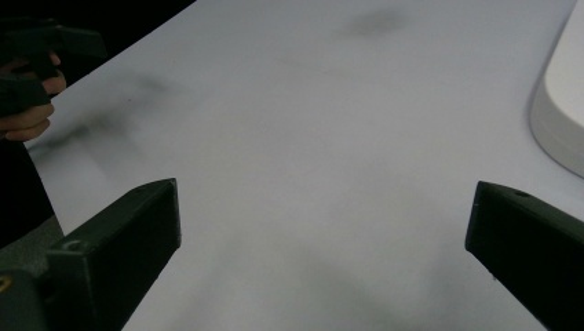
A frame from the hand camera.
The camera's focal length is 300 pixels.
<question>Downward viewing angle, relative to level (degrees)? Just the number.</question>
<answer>47</answer>
